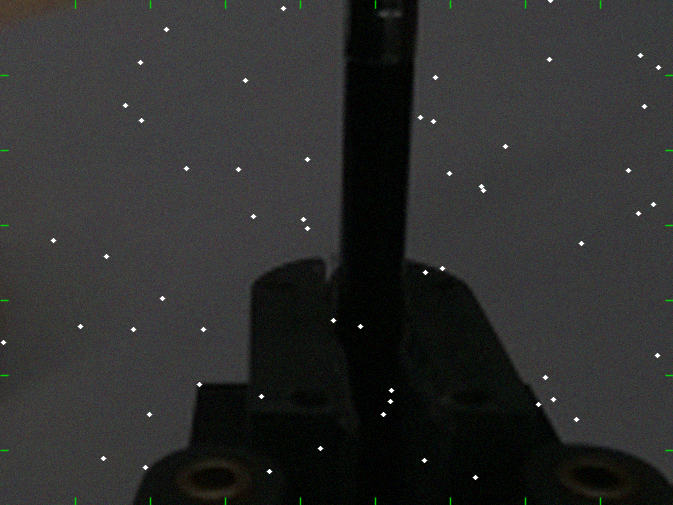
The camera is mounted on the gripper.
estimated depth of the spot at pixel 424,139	39 cm
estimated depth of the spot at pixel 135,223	33 cm
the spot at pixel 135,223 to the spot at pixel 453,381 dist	26 cm
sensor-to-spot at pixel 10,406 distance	27 cm
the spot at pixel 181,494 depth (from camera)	7 cm
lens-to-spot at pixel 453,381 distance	8 cm
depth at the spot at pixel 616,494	7 cm
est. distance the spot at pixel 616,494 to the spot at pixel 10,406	23 cm
